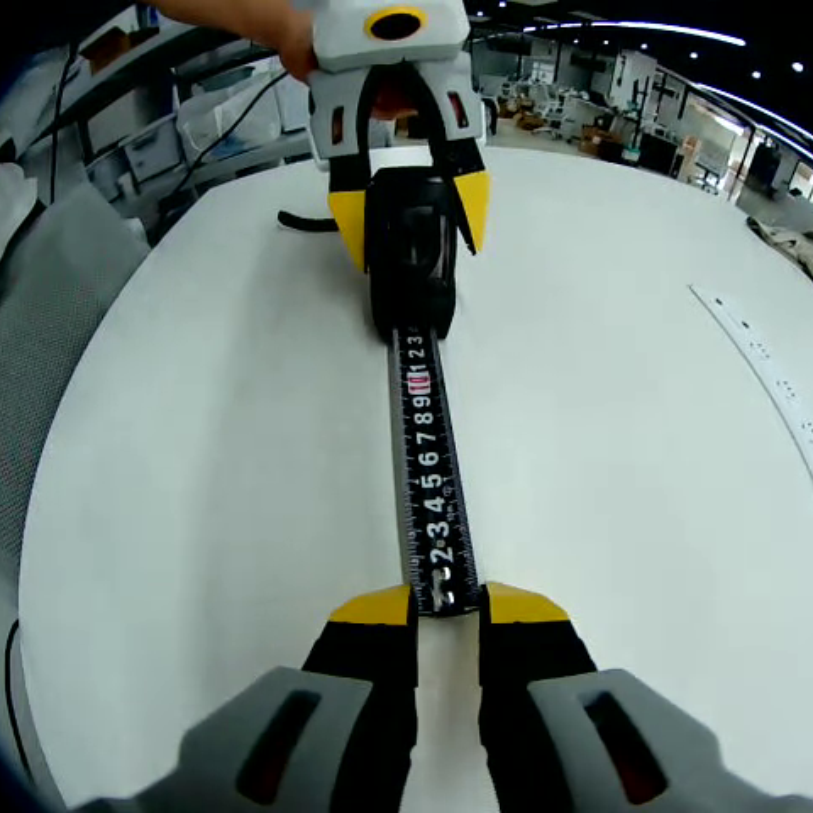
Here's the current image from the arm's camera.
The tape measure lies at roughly 117 mm from the camera.
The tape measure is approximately 24 mm in width.
